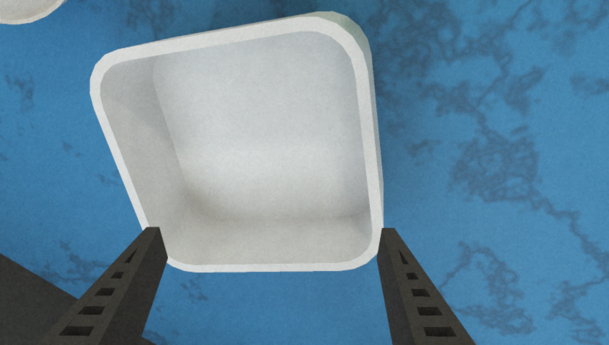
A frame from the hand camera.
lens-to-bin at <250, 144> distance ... 0.342 metres.
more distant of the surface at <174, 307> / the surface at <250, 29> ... The surface at <174, 307>.
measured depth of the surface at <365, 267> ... 0.380 metres.
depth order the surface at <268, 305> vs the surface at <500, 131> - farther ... The surface at <268, 305>.
